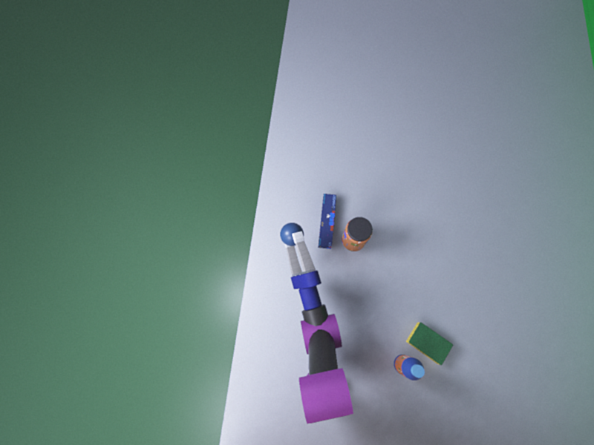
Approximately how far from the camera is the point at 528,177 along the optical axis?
1.122 meters

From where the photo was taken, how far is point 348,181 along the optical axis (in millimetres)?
1139

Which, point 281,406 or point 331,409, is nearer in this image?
point 331,409

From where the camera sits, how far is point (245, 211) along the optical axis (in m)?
1.862

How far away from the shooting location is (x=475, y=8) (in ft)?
4.386

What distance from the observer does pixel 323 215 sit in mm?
1067

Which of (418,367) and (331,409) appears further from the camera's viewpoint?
(418,367)

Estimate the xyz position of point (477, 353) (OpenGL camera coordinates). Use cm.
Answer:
(53.0, -38.4, -97.0)

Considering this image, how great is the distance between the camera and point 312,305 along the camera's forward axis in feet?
2.843

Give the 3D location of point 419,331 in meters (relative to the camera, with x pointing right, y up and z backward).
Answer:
(0.358, -0.317, -0.963)

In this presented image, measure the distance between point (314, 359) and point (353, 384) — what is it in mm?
291

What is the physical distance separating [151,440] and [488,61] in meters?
2.182

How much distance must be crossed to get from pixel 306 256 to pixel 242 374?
1.370ft

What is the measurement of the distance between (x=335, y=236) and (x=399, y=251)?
0.209m

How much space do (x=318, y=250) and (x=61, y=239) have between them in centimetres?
158.6

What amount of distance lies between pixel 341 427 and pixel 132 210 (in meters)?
1.569

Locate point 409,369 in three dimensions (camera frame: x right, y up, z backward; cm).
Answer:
(29.1, -38.2, -85.7)

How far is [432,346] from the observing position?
0.950 metres

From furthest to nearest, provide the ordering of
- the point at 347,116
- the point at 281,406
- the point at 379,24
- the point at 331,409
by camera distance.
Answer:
the point at 379,24, the point at 347,116, the point at 281,406, the point at 331,409

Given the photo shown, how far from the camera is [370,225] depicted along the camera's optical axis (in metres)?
0.946

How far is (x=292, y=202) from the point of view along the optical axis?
1.124 metres

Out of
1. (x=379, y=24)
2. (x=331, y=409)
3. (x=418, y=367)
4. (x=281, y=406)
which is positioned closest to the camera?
(x=331, y=409)
